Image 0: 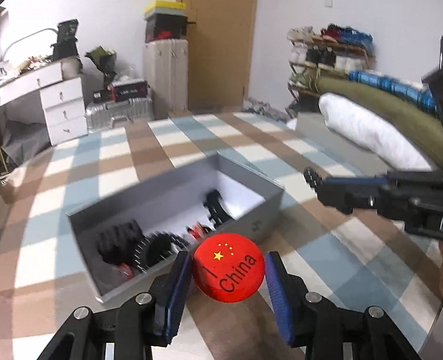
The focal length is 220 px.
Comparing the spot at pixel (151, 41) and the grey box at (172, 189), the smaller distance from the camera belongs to the grey box at (172, 189).
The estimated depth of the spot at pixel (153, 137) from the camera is 460 mm.
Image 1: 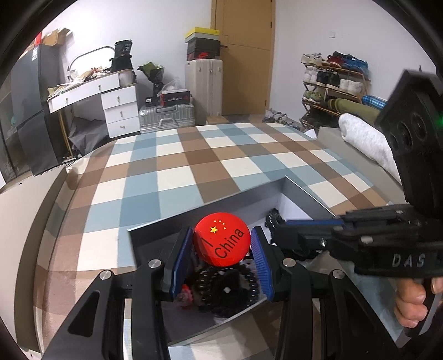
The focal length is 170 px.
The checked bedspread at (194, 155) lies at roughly 362 mm from the camera.
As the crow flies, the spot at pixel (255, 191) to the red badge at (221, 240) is 86 mm.
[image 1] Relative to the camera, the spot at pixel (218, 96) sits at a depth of 1491 mm.
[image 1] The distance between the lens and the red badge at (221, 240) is 115 mm.
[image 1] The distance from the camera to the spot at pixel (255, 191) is 186 mm.
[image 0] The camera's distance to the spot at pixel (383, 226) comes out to 252 mm.
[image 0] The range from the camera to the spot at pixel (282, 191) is 199 mm.
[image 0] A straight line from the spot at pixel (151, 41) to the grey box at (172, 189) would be 1705 mm long.
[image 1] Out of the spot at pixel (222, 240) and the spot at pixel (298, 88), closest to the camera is the spot at pixel (222, 240).
